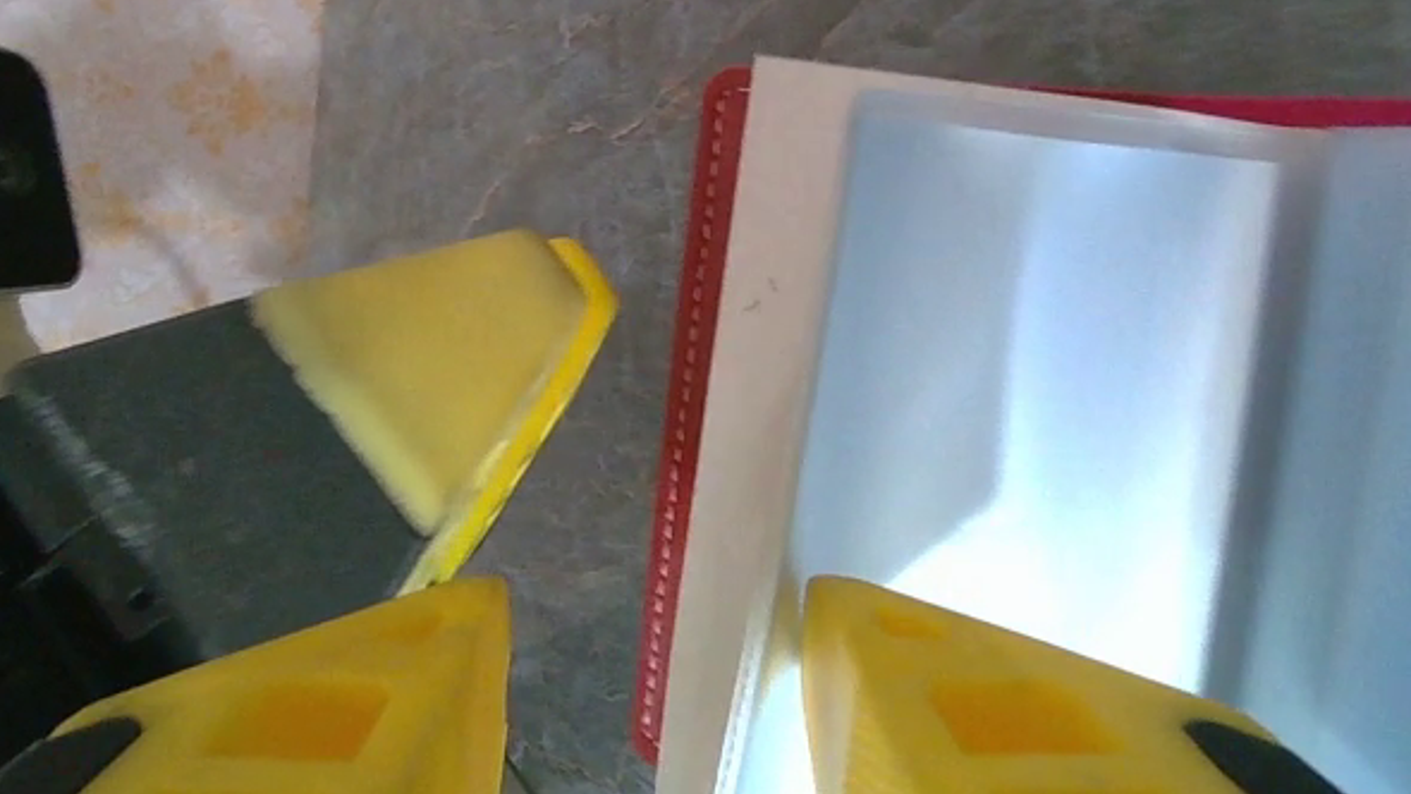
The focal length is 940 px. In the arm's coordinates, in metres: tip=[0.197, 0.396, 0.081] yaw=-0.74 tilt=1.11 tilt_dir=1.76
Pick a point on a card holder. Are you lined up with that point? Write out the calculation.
Card holder: pixel (1005, 326)
Where the gripper would land if lowered vertically: (693, 615)
Gap right in the image ~ 0.016 m
Gap up in the image ~ 0.030 m
Image right, in the arm's axes = (cos(yaw), sin(yaw)) = (cos(-0.74), sin(-0.74)) = (0.738, -0.674)
Image up, in the arm's axes = (-sin(yaw), cos(yaw)) = (0.674, 0.738)
Move = gap right * image right + gap up * image up = 0.016 * (0.738, -0.674) + 0.030 * (0.674, 0.738) = (0.032, 0.011) m
Target = tip + move = (0.197, 0.396) + (0.032, 0.011) = (0.229, 0.407) m
Length of the move = sqrt(0.032**2 + 0.011**2) = 0.034 m
Lined up (within 0.02 m)? 0.034 >= 0.02, so no
